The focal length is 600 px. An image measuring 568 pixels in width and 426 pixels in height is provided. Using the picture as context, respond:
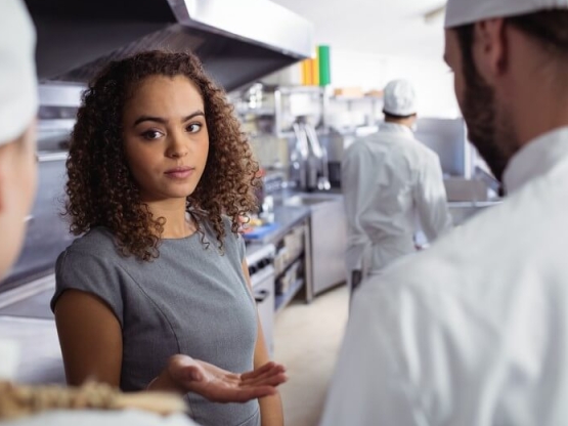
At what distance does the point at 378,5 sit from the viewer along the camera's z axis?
19.4 feet

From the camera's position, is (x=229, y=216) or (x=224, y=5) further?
(x=224, y=5)

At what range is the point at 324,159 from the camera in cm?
596

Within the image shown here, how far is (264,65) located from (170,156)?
213cm

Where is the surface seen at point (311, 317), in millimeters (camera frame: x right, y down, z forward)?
(223, 846, 4855)

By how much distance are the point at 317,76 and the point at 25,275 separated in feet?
13.2

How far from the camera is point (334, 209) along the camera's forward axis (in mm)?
5372

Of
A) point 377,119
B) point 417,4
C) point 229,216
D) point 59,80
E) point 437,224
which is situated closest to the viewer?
point 229,216

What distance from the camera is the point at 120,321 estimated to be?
3.85ft

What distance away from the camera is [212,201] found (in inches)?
59.4

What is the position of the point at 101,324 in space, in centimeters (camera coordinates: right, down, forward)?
(-34, 21, 114)

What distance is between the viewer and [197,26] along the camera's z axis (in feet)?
6.97

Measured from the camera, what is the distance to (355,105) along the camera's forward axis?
7.69 m

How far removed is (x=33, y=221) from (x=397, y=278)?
7.21ft

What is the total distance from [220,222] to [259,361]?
1.17 ft

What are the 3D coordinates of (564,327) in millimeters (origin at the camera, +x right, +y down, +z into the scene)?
(303, 123, 651)

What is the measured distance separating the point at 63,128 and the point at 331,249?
10.5ft

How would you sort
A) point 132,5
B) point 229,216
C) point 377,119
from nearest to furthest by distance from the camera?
1. point 229,216
2. point 132,5
3. point 377,119

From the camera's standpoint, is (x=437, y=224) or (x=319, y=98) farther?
(x=319, y=98)

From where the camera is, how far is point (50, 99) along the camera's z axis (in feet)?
7.67

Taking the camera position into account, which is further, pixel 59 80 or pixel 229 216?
pixel 59 80

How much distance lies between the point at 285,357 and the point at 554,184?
3.55 meters

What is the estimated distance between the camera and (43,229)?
2.63 metres
